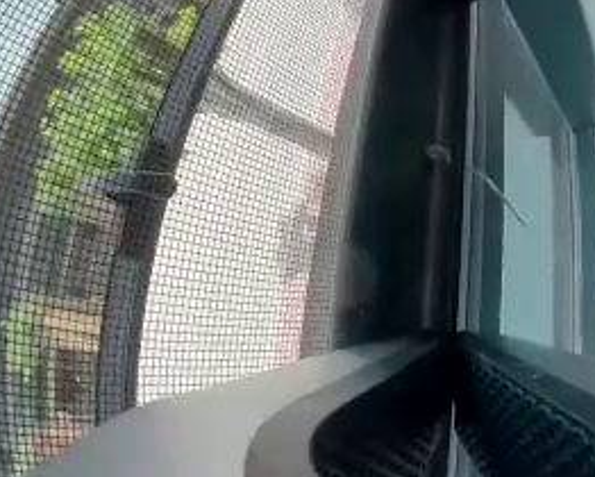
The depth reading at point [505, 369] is 0.074 m.
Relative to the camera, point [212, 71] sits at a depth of 0.407 m.
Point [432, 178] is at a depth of 0.113 m.
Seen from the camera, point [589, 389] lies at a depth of 0.054 m.
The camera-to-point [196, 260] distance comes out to 0.417 m.
